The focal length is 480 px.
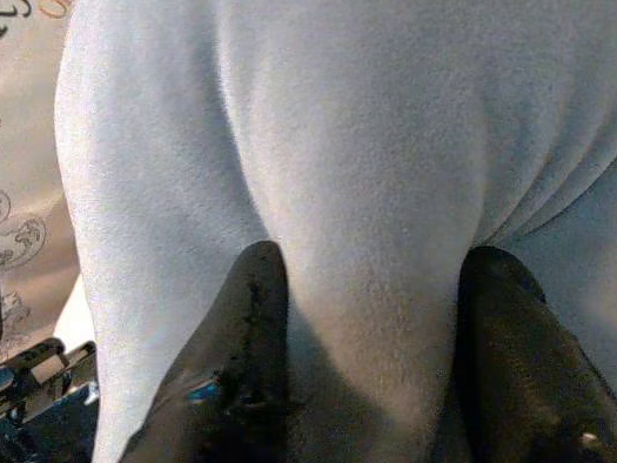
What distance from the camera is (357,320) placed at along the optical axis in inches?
2.75

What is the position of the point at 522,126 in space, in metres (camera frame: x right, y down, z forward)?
(0.034, -0.017, 0.074)

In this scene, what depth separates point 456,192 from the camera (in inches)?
2.79

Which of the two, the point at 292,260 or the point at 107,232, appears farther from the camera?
the point at 107,232

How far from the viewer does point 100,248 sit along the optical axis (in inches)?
4.62

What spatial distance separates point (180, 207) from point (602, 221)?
9.0 cm

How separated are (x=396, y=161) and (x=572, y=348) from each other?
0.116ft

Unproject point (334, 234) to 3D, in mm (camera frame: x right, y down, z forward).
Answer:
(4, 0, 71)

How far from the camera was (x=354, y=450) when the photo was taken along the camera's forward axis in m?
0.07

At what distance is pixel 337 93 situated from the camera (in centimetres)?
6.9

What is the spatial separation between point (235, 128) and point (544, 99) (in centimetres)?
5.4

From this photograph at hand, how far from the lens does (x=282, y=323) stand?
0.227 feet

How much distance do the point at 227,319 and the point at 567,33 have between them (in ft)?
0.22

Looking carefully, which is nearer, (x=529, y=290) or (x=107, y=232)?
(x=529, y=290)

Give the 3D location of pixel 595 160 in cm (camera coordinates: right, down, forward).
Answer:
(5.4, -1.3, 8.6)

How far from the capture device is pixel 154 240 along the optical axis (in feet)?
0.36

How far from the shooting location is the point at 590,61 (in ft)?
0.24

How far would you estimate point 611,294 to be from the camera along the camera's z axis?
9.2 centimetres

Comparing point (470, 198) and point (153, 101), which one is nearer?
point (470, 198)

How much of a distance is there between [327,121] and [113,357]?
0.264 feet

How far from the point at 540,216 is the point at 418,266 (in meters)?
0.04
